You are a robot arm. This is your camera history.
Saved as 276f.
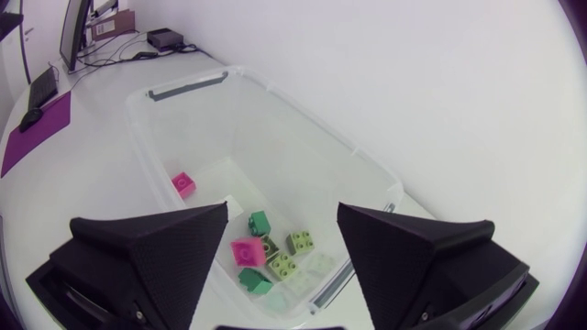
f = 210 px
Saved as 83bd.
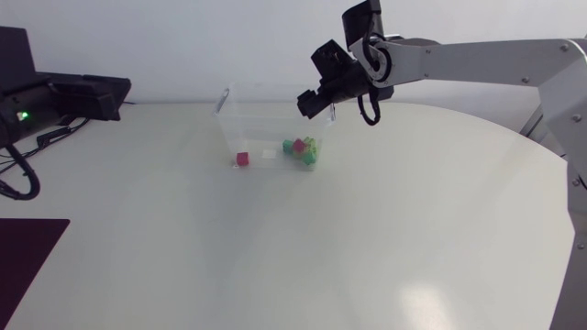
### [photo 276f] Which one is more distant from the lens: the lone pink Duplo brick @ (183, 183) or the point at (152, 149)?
The lone pink Duplo brick @ (183, 183) is deeper.

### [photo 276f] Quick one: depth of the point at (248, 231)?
Estimated at 30.0 cm.

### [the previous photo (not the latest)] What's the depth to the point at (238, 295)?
Around 9.7 cm.

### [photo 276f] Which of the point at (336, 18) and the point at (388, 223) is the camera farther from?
The point at (336, 18).

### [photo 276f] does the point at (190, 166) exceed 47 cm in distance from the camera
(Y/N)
N

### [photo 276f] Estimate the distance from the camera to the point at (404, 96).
Around 37.1 cm.

